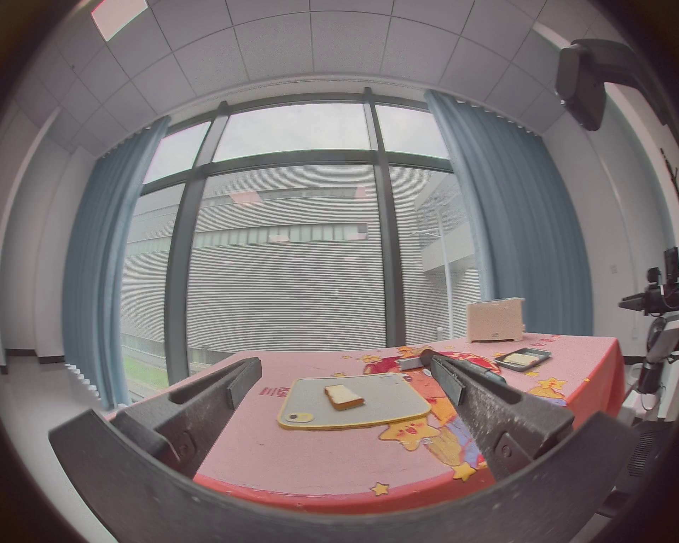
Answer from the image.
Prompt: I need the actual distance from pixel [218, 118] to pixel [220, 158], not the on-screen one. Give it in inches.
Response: about 19.5 inches

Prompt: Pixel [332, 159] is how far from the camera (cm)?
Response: about 127.6 centimetres

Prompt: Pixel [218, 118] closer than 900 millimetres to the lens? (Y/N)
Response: N

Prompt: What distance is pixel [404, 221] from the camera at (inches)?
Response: about 46.3 inches

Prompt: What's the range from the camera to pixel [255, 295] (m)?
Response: about 1.138 metres

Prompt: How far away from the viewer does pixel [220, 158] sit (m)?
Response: about 1.322 metres

